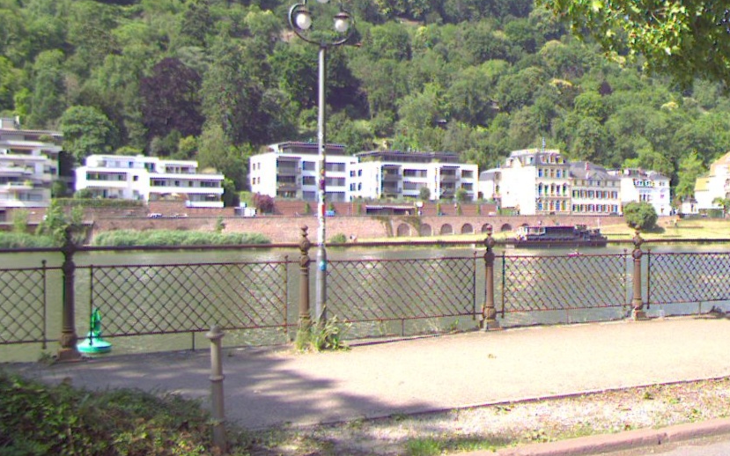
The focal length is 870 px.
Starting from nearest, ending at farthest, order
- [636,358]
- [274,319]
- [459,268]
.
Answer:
[636,358] < [274,319] < [459,268]

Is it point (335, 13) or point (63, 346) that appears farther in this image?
point (335, 13)

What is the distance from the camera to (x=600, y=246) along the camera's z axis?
1183cm

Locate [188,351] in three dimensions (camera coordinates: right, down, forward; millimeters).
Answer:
(-1794, 1216, 9176)

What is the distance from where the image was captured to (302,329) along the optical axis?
9.71 metres

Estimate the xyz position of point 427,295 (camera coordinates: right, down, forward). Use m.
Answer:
(0.79, 0.80, 10.75)

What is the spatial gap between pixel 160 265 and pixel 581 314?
5.71 meters

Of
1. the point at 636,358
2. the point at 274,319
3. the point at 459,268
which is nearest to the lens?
the point at 636,358

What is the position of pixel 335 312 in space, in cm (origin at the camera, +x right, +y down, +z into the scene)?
(-30, 92, 986)

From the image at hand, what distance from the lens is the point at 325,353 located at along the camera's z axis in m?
9.05

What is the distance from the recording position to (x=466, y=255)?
1091 cm

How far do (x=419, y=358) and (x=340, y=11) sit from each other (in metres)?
3.81

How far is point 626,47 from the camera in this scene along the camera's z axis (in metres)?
10.2

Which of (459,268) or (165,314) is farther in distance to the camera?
(459,268)

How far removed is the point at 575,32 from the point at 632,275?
11.5 ft

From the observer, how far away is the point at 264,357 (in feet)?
28.8

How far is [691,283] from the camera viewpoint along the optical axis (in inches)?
494

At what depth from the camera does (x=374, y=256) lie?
1042 centimetres

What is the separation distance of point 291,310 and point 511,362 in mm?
2738

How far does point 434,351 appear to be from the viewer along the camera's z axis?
9.04 meters

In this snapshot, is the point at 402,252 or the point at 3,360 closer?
the point at 3,360

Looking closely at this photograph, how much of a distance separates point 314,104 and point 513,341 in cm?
339

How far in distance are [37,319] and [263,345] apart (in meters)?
2.22
